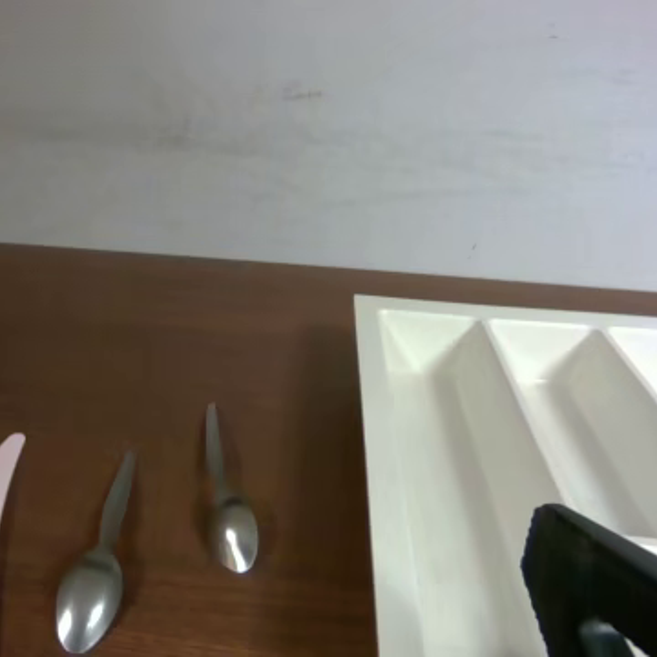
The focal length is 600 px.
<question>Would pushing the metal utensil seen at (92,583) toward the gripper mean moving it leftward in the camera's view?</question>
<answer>No</answer>
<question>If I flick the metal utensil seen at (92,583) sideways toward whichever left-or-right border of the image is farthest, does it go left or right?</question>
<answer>Right</answer>
